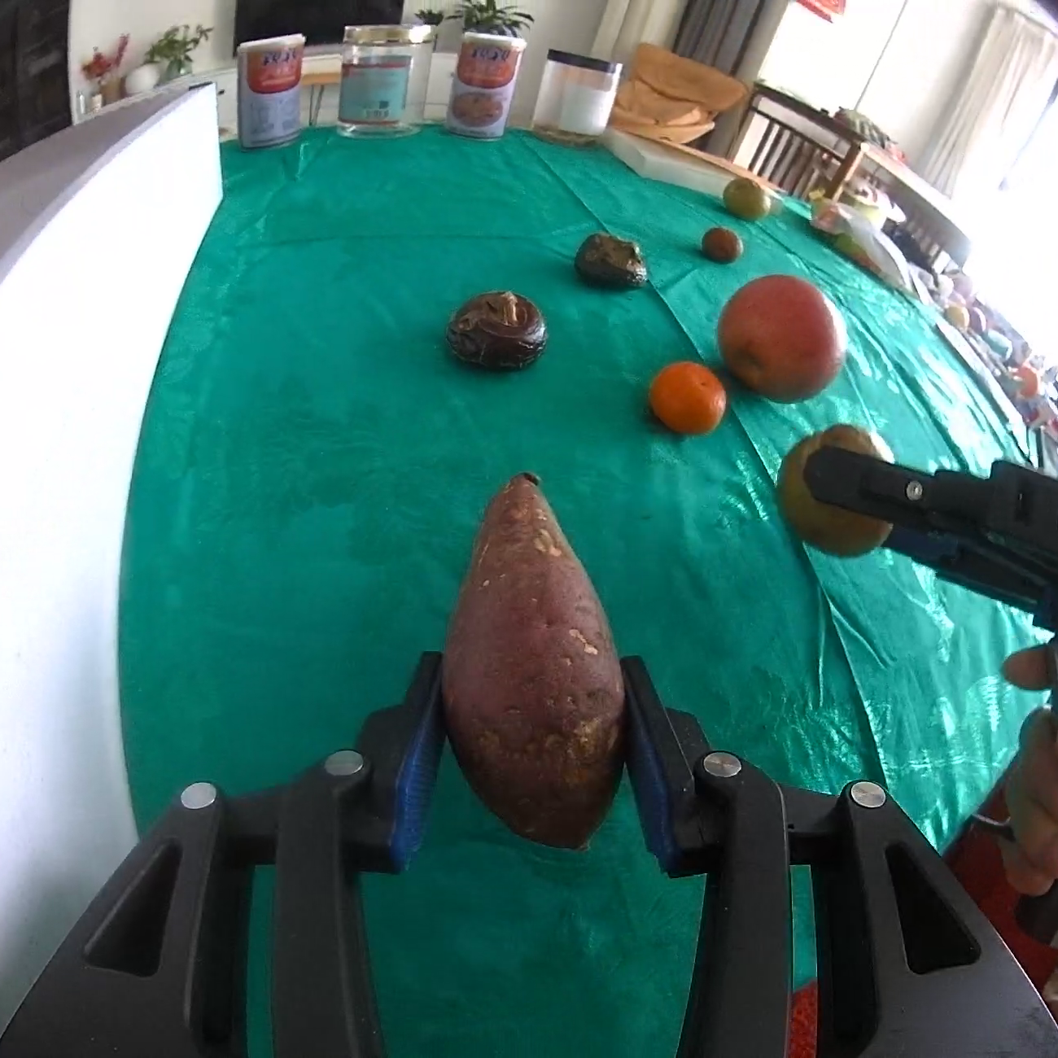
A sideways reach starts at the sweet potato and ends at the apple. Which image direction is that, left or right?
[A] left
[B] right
B
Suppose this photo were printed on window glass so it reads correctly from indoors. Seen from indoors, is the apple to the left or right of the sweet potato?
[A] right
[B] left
A
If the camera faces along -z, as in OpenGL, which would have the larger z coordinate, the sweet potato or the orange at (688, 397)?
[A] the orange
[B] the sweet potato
B
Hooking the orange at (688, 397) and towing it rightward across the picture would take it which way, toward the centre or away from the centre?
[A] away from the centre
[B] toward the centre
A
